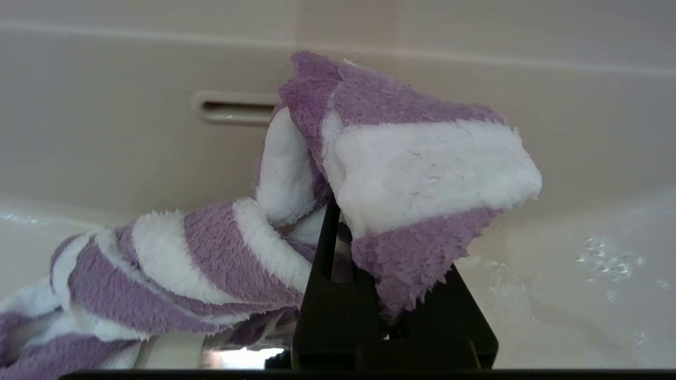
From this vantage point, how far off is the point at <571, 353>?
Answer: Depth: 18.9 cm.
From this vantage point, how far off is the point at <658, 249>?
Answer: Depth: 19.4 cm.
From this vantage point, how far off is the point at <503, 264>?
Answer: Depth: 21.5 cm.
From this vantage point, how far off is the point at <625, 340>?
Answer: Depth: 18.7 cm.
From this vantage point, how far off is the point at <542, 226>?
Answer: Depth: 21.4 cm.
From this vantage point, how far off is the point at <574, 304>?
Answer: Depth: 19.9 cm.
